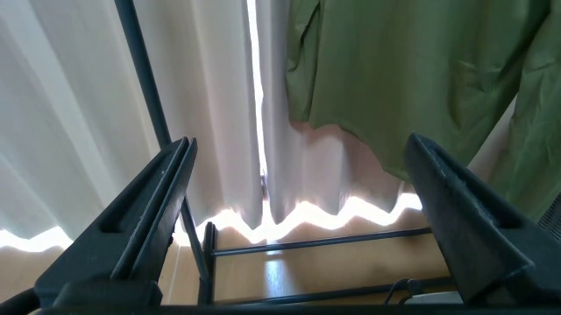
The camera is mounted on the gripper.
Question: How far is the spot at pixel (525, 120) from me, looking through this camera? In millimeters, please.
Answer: 351 mm.

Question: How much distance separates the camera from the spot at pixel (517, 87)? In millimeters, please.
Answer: 360 mm.

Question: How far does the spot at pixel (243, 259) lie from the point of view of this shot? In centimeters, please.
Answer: 85.4 cm.

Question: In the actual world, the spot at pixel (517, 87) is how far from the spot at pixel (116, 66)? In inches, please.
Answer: 28.7 in.

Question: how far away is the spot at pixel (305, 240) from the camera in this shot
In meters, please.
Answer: 0.894 m.

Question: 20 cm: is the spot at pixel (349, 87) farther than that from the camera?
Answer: Yes.

